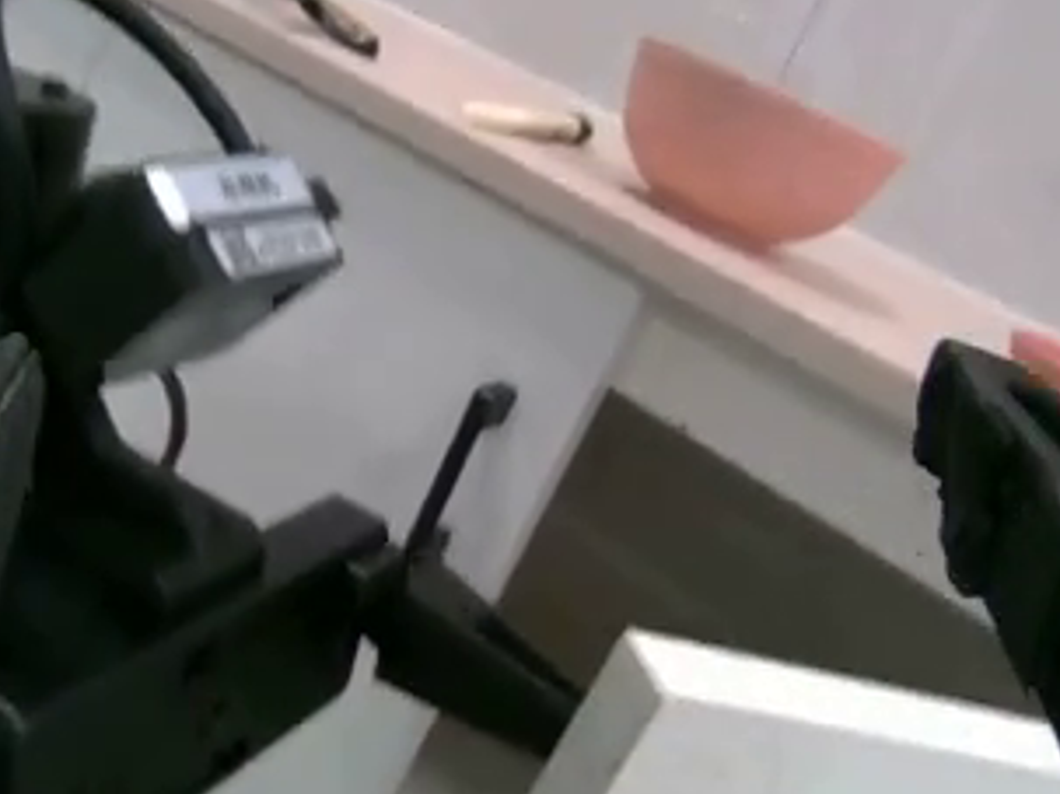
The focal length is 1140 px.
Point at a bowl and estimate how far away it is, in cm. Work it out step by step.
Position in the image: (757, 169)
Opposite edges: (629, 106), (852, 214)
Size in the image = √((852 - 629)² + (214 - 106)²) = 248 px
Physical size ≈ 12.2 cm
Distance from the camera = focal length · physical size / size in the image = 1140 · 12.2 / 248 = 56.1 cm
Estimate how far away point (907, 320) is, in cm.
56.7
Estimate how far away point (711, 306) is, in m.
0.462
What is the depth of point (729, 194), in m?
0.539
